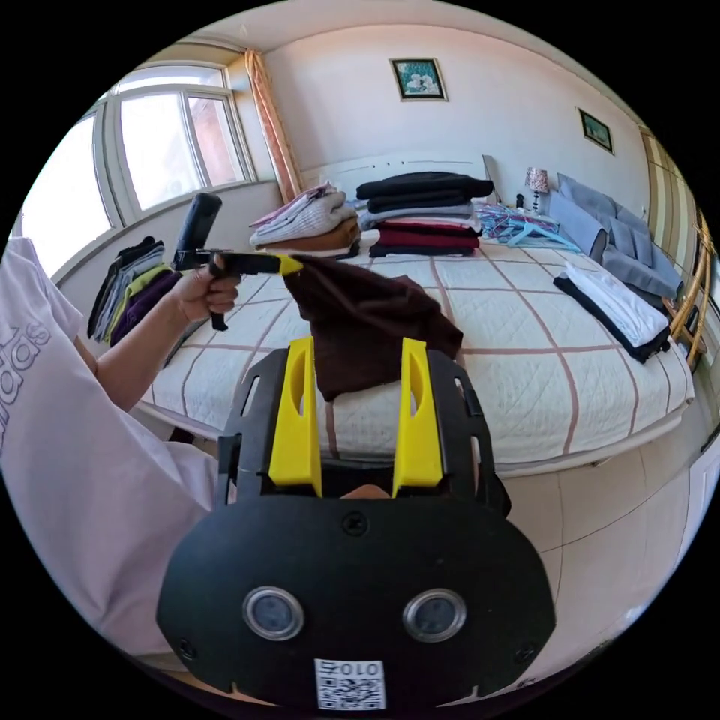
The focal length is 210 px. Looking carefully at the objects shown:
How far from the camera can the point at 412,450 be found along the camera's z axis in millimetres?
67

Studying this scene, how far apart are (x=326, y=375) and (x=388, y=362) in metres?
0.096

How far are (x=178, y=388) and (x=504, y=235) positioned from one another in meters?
1.281

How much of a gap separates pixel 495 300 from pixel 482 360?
195 millimetres

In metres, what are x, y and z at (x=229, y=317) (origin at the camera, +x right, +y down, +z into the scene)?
(-0.389, -0.151, 0.568)

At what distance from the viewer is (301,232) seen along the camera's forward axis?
637mm

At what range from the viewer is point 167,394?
43.0 cm

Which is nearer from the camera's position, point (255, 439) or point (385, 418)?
point (255, 439)

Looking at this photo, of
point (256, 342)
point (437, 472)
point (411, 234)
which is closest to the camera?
point (437, 472)

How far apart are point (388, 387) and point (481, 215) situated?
1082 millimetres

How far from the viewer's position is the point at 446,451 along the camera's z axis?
66 millimetres

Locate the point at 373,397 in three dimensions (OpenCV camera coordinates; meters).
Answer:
(0.023, 0.044, 0.304)

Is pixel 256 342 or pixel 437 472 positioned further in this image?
pixel 256 342

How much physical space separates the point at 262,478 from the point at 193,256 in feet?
0.977

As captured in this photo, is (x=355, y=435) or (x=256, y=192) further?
(x=256, y=192)

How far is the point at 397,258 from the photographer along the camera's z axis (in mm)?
629

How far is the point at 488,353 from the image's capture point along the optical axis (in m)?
0.301

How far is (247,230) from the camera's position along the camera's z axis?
4.448 ft

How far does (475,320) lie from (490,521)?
0.386m

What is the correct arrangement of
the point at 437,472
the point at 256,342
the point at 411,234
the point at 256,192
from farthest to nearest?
the point at 256,192 > the point at 411,234 > the point at 256,342 > the point at 437,472

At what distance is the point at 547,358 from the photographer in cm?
26.8

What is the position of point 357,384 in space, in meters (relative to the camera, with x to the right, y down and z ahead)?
(0.000, 0.025, 0.311)

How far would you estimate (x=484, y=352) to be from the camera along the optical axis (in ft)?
1.000
